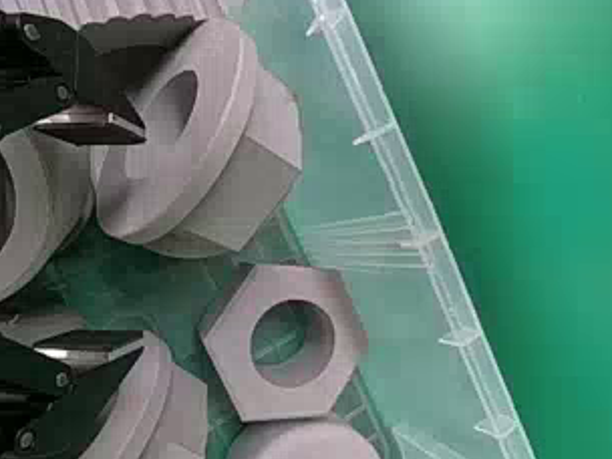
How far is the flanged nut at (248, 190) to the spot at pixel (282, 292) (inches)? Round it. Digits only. 4
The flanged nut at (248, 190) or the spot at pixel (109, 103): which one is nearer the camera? spot at pixel (109, 103)
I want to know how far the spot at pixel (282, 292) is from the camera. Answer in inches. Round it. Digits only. 10
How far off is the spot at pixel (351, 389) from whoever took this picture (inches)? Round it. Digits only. 12
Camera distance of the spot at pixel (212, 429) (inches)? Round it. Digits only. 11
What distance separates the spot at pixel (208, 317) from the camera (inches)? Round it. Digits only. 10
